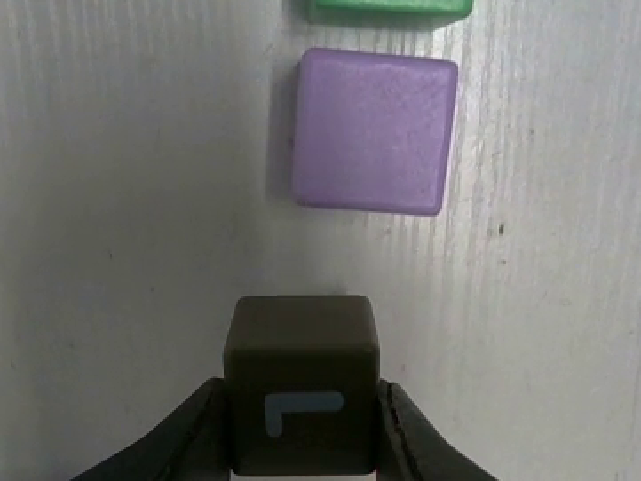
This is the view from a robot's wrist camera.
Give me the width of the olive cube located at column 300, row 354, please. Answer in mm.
About 28mm, judging by the image.
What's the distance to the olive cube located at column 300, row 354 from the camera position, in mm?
It's roughly 129mm from the lens.
